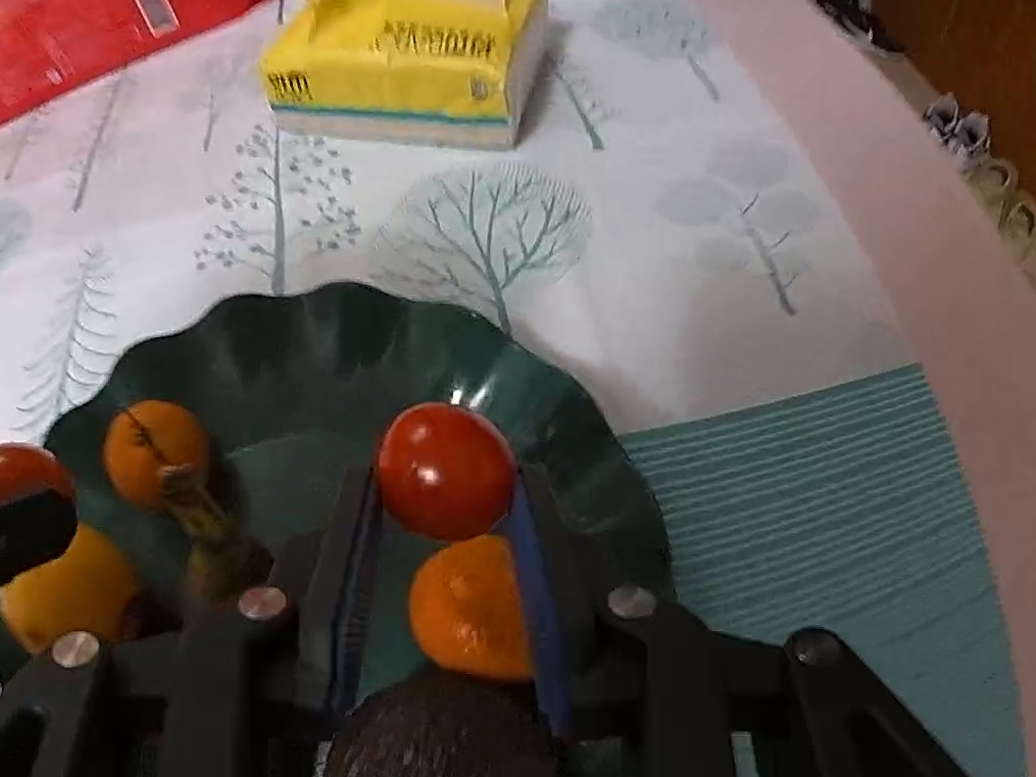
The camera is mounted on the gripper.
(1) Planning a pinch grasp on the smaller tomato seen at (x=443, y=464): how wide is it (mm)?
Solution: roughly 25 millimeters
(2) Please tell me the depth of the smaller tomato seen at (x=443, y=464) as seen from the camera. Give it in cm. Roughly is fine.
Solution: That's 11 centimeters.
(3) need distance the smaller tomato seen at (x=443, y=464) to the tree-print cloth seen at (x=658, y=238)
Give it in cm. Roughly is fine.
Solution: That's roughly 19 centimeters.
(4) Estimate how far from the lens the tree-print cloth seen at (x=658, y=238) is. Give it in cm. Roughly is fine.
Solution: It's roughly 26 centimeters from the lens.
